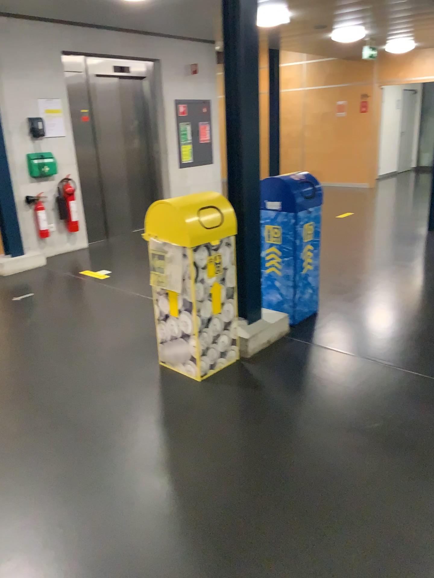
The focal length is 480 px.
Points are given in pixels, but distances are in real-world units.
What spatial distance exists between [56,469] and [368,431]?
1.46 meters

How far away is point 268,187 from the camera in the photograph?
3.40 meters

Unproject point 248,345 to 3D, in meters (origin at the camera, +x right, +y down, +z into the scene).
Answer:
(0.21, 0.41, 3.14)

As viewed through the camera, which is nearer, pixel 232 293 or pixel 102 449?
pixel 102 449

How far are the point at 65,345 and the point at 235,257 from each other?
1.35 meters

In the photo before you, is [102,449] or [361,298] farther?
[361,298]

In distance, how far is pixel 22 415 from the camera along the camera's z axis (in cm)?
257

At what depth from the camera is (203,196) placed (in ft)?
8.87

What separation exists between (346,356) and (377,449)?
2.96 feet

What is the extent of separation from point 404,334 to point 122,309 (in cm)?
219

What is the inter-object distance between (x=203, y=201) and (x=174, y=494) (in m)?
1.52

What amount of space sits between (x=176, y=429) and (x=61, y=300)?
7.44 feet

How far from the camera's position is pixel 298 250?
3.43 meters

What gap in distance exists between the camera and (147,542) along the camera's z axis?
1758 millimetres

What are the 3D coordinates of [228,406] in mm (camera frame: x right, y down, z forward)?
(66, 664, 2578)

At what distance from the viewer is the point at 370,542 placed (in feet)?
5.61

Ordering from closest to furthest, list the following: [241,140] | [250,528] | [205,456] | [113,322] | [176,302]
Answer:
[250,528] → [205,456] → [176,302] → [241,140] → [113,322]

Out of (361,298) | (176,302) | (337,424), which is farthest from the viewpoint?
(361,298)

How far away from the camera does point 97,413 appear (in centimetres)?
256

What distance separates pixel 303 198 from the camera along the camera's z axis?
3326mm

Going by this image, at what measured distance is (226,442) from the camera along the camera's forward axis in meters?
2.29

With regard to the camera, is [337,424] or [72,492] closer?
[72,492]

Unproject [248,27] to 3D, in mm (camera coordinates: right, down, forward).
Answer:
(192, -1509, 2838)
